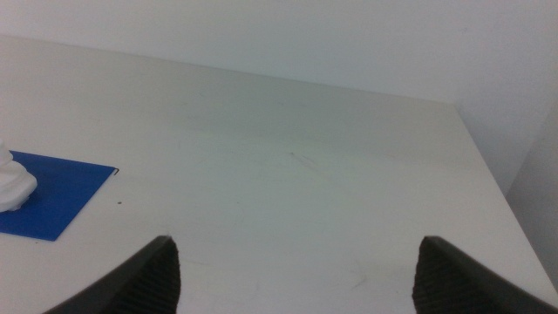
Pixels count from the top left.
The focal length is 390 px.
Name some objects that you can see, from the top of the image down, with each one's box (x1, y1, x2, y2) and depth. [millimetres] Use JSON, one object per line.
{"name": "white plastic object", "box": [0, 139, 37, 212], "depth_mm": 325}
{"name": "blue mat", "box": [0, 151, 115, 241], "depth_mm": 367}

